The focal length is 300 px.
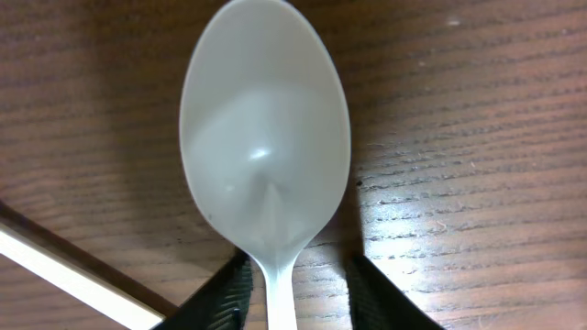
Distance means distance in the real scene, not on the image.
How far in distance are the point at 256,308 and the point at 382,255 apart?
0.047m

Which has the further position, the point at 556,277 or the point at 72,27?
the point at 556,277

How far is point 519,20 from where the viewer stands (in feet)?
0.214

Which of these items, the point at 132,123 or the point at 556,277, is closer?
the point at 132,123

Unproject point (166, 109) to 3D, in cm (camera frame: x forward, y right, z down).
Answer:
(7.3, -3.2, -1.4)

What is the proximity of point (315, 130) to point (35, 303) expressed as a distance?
11.4 cm

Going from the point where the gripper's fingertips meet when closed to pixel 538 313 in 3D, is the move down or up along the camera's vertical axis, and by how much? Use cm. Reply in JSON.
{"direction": "down", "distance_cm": 1.9}

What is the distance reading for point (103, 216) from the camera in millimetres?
87

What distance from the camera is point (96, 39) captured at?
67mm

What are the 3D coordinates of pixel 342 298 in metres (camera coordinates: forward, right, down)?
(0.101, 0.016, 0.045)

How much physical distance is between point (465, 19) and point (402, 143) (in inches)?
1.21

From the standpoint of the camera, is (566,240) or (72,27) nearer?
(72,27)

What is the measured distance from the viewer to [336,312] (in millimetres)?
104

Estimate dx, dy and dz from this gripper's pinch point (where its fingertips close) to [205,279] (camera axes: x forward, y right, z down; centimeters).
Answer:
(0.2, -2.8, 0.4)

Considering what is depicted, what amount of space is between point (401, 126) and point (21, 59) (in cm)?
9.2

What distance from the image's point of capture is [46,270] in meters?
0.093

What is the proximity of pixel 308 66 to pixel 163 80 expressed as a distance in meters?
0.034

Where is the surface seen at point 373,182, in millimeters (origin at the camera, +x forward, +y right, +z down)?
(82, 22, 5)

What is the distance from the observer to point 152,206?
8.5cm

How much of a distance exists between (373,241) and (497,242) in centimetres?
3.9

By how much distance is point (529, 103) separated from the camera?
0.073 m

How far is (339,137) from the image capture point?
7.5cm

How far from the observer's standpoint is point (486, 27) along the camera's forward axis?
6.6cm

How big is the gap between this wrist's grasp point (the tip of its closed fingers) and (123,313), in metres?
0.062

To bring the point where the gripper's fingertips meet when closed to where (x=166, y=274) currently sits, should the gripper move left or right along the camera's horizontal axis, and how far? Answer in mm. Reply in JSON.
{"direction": "left", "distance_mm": 41}
